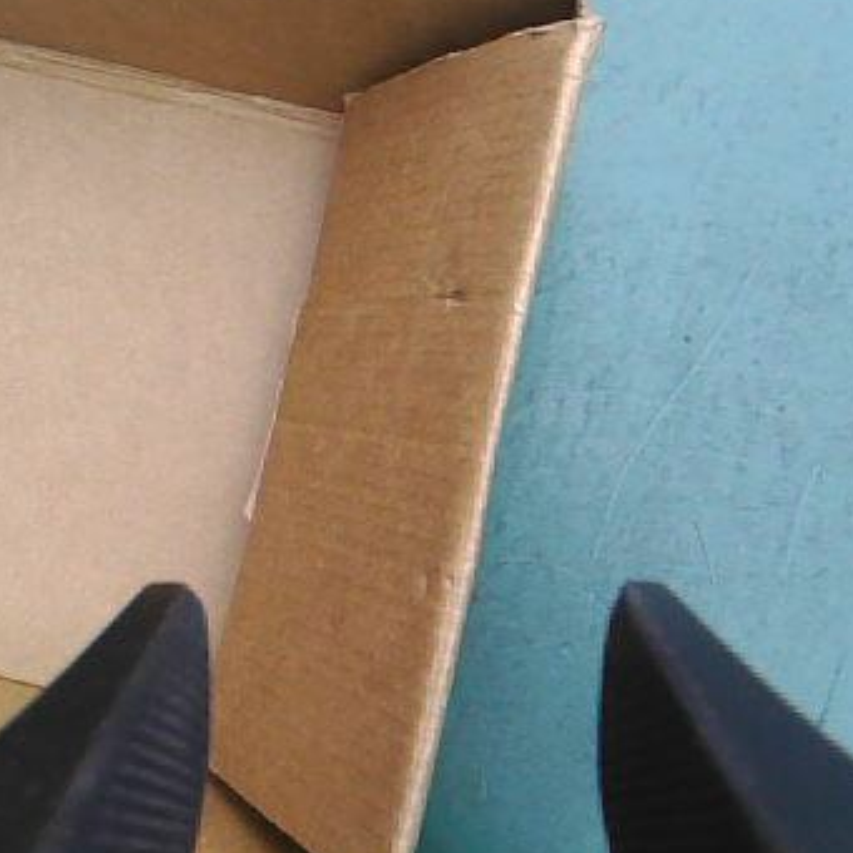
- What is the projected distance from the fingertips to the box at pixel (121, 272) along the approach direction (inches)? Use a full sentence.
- Measured along the approach axis, the fingertips are short of the box by 8.7 inches.
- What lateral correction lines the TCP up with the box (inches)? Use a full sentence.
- With respect to the gripper tips, the lateral displacement of the box is 2.9 inches to the left.
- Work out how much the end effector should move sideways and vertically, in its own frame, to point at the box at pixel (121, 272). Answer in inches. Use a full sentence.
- The alignment correction needed for the box at pixel (121, 272) in the gripper frame is 2.9 inches to the left and 1.1 inches down.
